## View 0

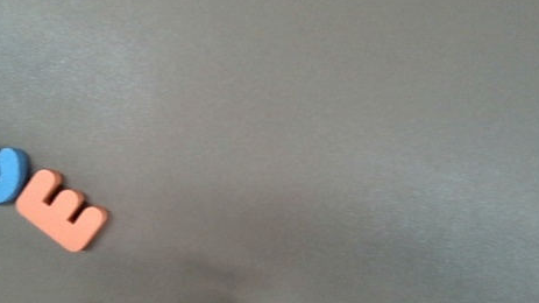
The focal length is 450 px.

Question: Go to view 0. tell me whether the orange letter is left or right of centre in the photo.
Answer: left

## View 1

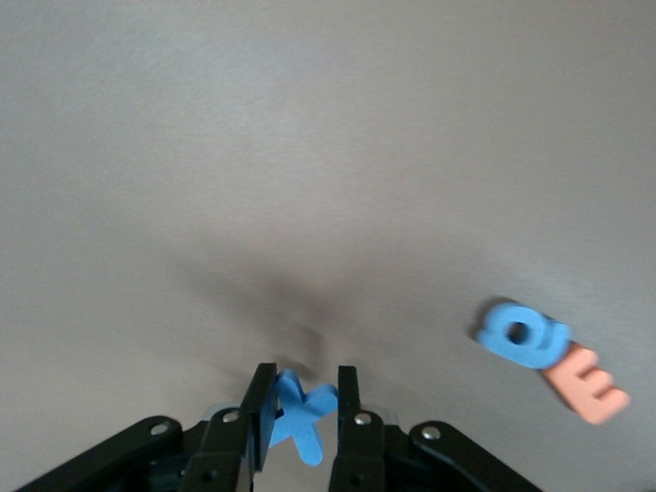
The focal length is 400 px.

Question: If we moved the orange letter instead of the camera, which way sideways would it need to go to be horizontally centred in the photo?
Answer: left

